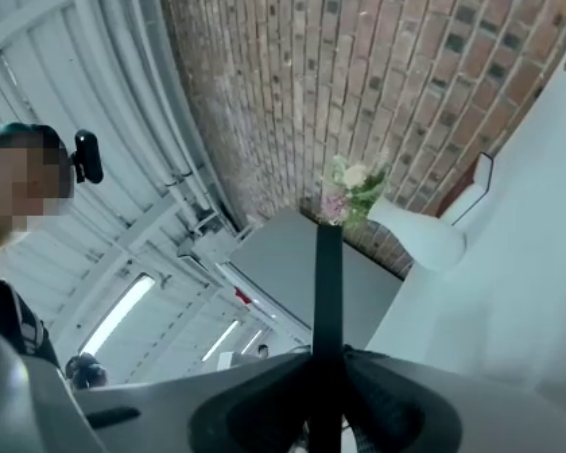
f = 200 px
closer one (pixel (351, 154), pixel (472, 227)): pixel (472, 227)
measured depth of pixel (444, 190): 22 in
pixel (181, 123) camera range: 64 in
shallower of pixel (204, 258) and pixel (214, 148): pixel (214, 148)
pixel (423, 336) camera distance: 10 in
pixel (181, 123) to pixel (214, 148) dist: 16 in
